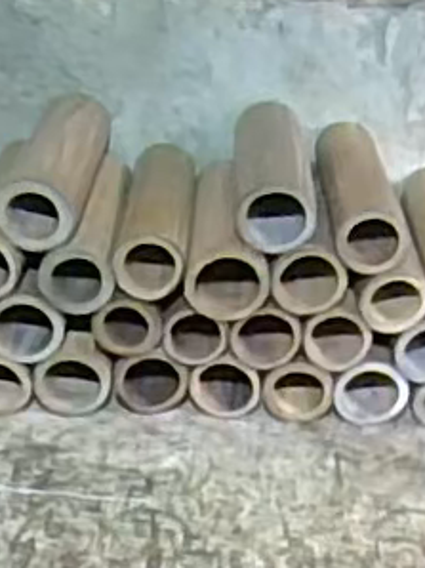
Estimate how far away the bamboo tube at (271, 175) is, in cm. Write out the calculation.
Opposite edges: (269, 101), (279, 254)
Physical size ≈ 11.9 cm
Size in pixels = √((279 - 269)² + (254 - 101)²) = 153 px
Focal length ≈ 1070 px
Depth = focal length × physical size / size in pixels = 1070 × 11.9 / 153 = 83.2 cm
